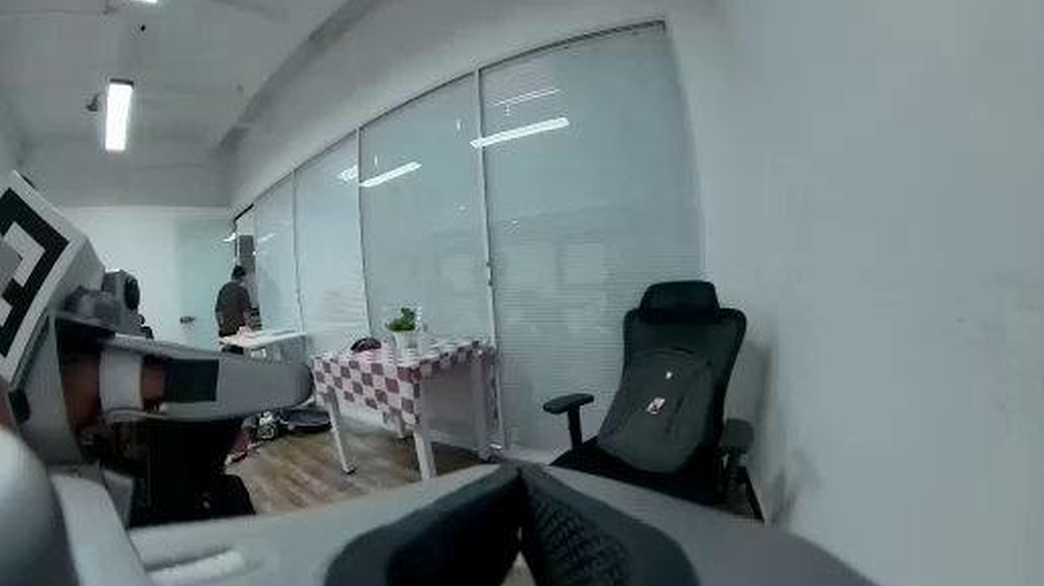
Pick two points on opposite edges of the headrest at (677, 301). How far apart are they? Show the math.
Physical size ≈ 32.2 cm
Edge pixels: (641, 301), (716, 301)
Size in the image = 716 − 641 = 75 px
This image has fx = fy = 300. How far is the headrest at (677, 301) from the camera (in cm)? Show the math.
Distance from the camera = focal length × physical size / size in the image = 300 × 32.2 / 75 = 128.8 cm
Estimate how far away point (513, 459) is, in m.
1.833
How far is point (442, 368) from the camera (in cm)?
146.5
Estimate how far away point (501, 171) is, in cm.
161.1
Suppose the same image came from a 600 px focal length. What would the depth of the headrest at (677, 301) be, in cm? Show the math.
Distance from the camera = focal length × physical size / size in the image = 600 × 32.2 / 75 = 257.6 cm
